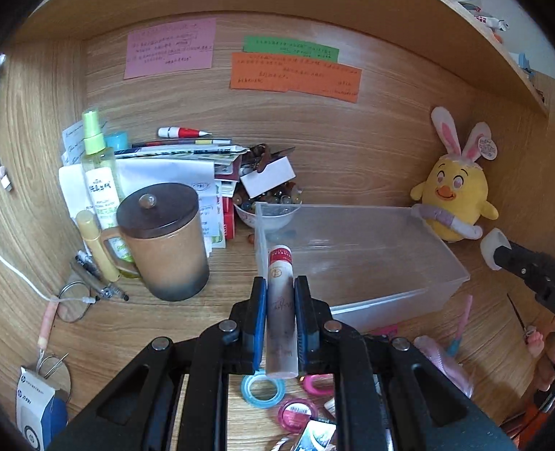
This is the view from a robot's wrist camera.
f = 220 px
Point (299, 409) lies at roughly fourteen centimetres from the camera.
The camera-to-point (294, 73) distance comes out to twenty-eight centimetres.
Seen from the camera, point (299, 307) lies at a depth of nine centimetres.
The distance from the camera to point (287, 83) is twenty-nine centimetres.
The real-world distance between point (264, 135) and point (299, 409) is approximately thirty-seven centimetres.
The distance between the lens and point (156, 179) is twenty-two centimetres.
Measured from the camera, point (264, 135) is thirty-four centimetres away.
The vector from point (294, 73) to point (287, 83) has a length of two centimetres.
